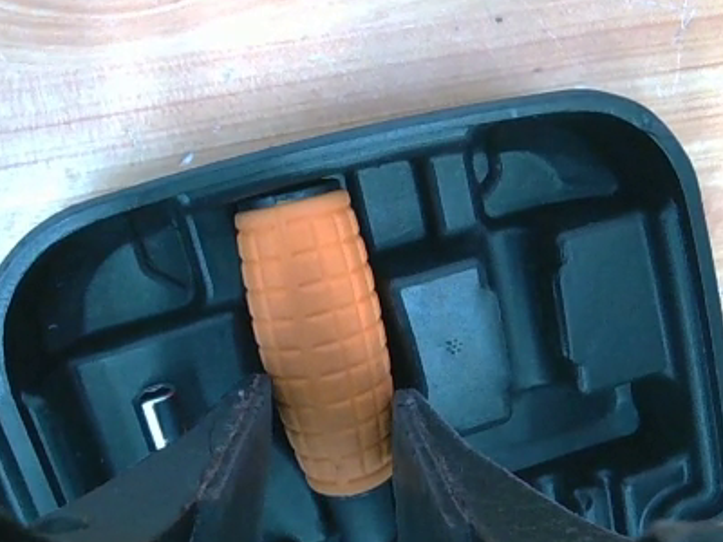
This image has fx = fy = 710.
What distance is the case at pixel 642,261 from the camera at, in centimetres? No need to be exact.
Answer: Close to 15 cm.
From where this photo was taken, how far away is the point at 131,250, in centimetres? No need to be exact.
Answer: Approximately 15 cm.
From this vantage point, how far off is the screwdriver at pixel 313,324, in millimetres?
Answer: It's 136 mm away.
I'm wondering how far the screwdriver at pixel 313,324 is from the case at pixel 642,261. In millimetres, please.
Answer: It comes to 73 mm.
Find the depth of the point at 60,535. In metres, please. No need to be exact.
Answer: It's about 0.06 m away.
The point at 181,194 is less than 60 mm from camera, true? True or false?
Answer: false
